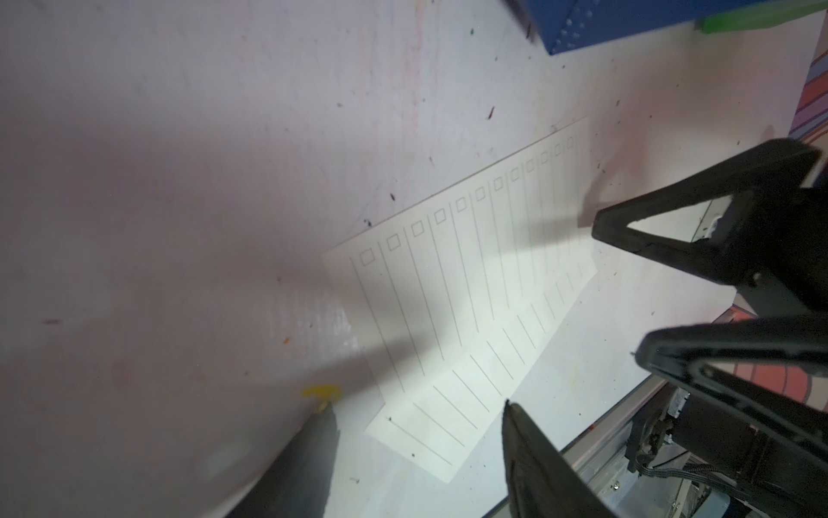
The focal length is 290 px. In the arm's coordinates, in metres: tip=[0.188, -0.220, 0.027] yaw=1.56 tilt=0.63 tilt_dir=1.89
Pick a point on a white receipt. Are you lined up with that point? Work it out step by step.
White receipt: pixel (458, 283)
Spot straight below the gripper: (391, 389)
Error right in the picture ≈ 0.030 m
Error up in the picture ≈ 0.033 m
Picture right, in the arm's axes = (cos(yaw), sin(yaw)) = (cos(1.56), sin(1.56)) = (0.011, 1.000)
Picture up, in the arm's axes = (-sin(yaw), cos(yaw)) = (-1.000, 0.011)
Move = error right * picture right + error up * picture up = 0.030 * (0.011, 1.000) + 0.033 * (-1.000, 0.011) = (-0.033, 0.030) m
Goal = tip + move = (0.188, -0.220) + (-0.033, 0.030) = (0.155, -0.190) m
Distance to move = sqrt((-0.033)^2 + 0.030^2) = 0.045 m
Lined up (within 0.02 m)? 0.045 >= 0.02, so no
